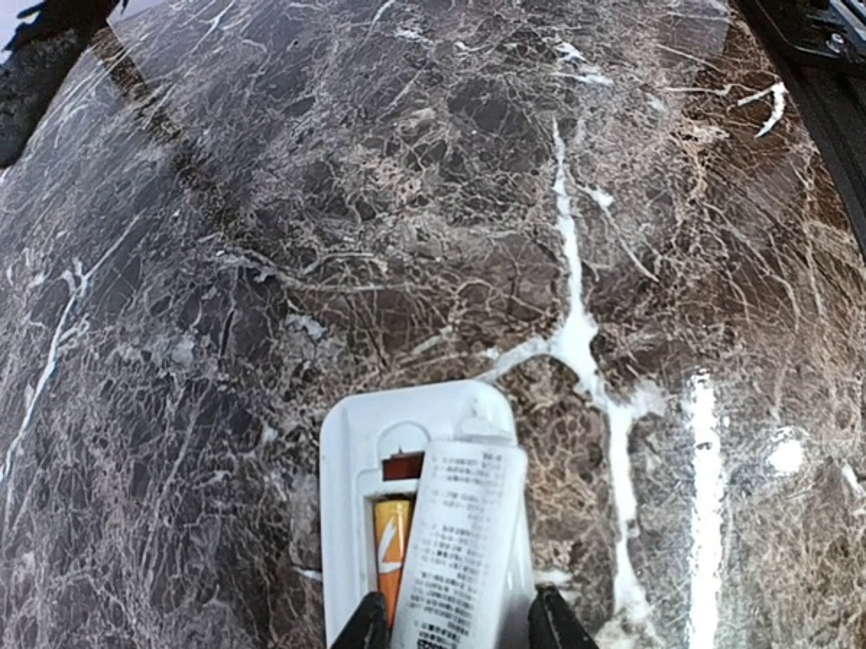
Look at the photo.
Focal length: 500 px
The orange battery @ (392,542) left of the gripper?
yes
Please tell me if, in the camera image, the end effector must shift up or down to be aimed at the flat cover plate @ (456,565).
up
Quick one: depth of the white remote control @ (363,450)? [inches]
4.5
What's the camera depth reading for the flat cover plate @ (456,565)? [inches]
3.6
How far away from the viewer does the orange battery @ (392,542) sit? [inches]
4.1
